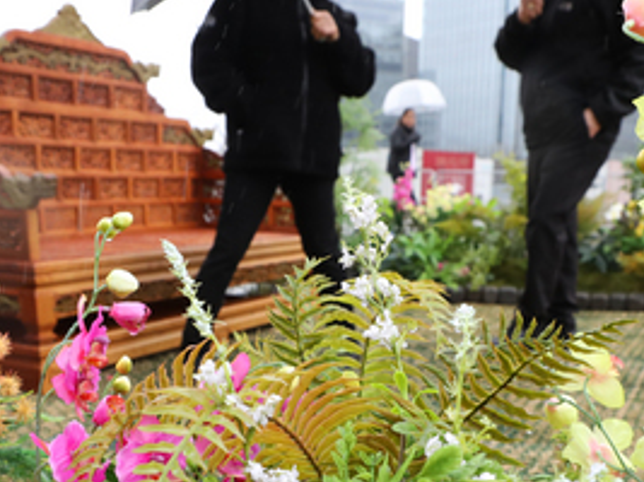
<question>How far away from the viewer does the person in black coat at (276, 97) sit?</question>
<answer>3.039 meters</answer>
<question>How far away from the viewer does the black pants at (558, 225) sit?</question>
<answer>3.514 meters</answer>
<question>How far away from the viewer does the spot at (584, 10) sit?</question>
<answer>3.223 meters</answer>
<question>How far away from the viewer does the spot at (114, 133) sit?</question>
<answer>4.303 meters</answer>
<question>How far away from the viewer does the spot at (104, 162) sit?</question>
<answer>4.248 meters</answer>
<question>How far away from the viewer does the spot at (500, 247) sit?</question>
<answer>5.575 meters</answer>
